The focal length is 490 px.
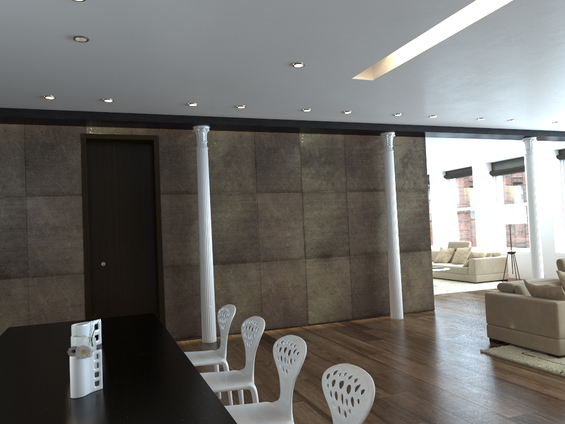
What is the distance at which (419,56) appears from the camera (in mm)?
4534

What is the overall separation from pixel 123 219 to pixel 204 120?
175 cm

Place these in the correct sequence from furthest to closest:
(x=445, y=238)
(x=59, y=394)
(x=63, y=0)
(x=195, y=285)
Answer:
(x=445, y=238), (x=195, y=285), (x=63, y=0), (x=59, y=394)

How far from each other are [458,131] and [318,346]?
4280 millimetres

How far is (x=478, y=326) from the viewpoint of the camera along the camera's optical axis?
22.2 feet

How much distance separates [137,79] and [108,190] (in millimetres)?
2273

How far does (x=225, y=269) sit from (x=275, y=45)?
3.66 metres

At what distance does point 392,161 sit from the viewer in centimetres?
763

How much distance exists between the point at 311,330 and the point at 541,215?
721 centimetres

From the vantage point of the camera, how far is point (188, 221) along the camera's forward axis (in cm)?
677

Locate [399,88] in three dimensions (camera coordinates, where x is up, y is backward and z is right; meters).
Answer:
(1.40, -5.57, 1.33)

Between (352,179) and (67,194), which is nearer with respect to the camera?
(67,194)

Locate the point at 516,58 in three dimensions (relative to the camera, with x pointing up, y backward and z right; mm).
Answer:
(1476, -4716, 2252)

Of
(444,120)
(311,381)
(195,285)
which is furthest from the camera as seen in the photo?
(444,120)

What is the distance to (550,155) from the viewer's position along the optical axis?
1107 centimetres

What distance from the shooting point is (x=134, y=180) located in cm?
677

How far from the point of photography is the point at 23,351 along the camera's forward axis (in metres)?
3.19

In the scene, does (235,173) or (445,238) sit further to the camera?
(445,238)

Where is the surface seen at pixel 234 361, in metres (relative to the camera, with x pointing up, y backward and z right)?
(-1.68, -5.49, -0.54)

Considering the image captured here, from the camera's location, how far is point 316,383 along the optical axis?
15.0 ft

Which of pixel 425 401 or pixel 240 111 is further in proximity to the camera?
pixel 240 111

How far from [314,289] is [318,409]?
350cm

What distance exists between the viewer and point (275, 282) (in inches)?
282
